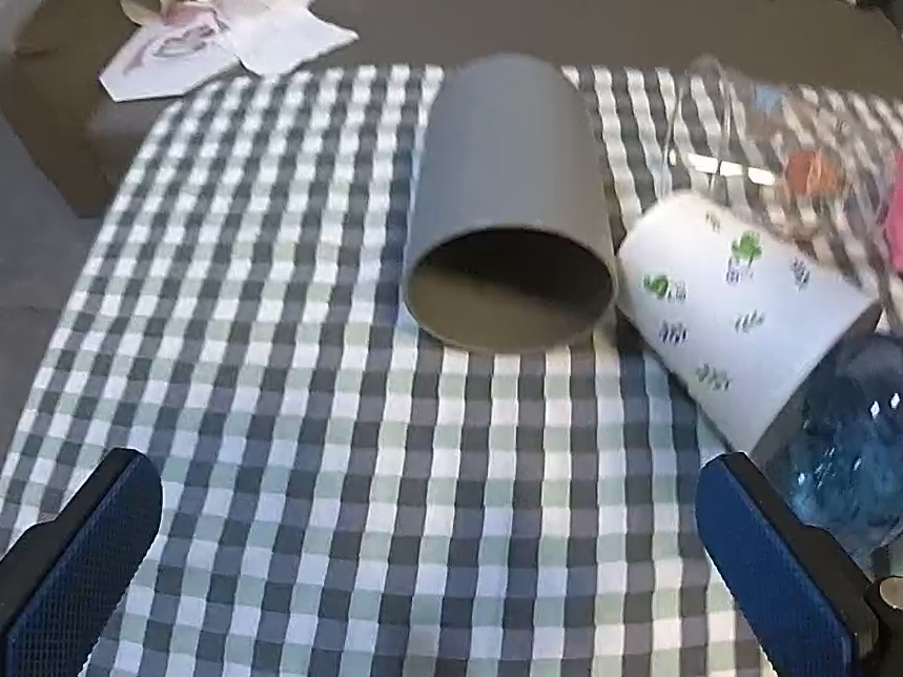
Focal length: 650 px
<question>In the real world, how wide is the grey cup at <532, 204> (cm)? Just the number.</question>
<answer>6.4</answer>
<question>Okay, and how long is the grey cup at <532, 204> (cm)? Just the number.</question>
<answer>11.4</answer>
